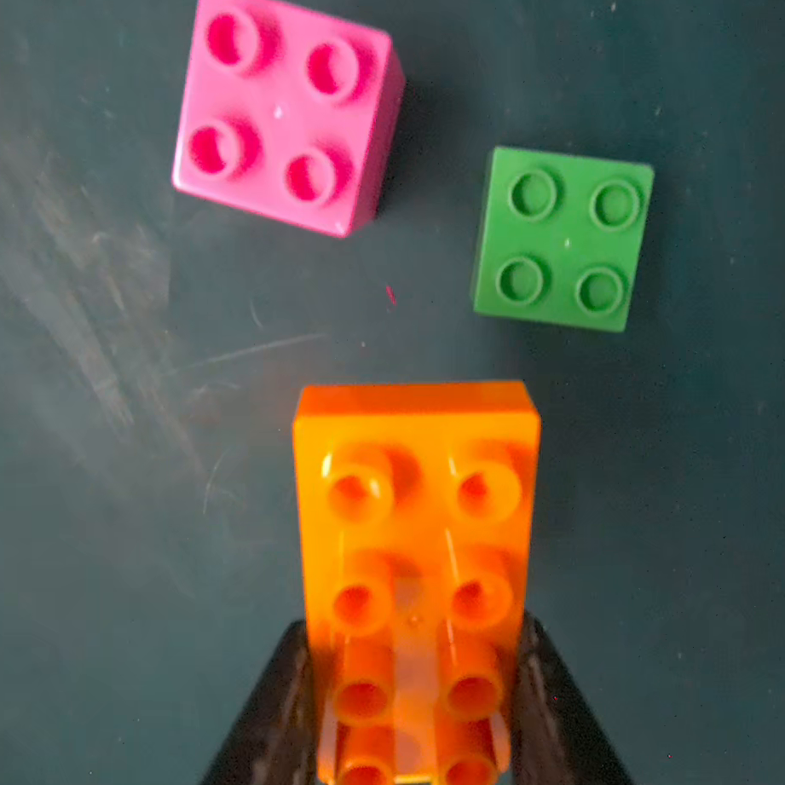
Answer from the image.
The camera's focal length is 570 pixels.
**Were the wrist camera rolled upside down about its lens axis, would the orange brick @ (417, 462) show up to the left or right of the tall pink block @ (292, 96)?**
left

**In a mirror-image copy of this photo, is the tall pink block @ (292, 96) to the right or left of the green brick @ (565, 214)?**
right

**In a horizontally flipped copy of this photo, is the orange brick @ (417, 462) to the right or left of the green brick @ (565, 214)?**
right

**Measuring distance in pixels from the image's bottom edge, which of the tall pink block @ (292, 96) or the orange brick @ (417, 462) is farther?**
the tall pink block

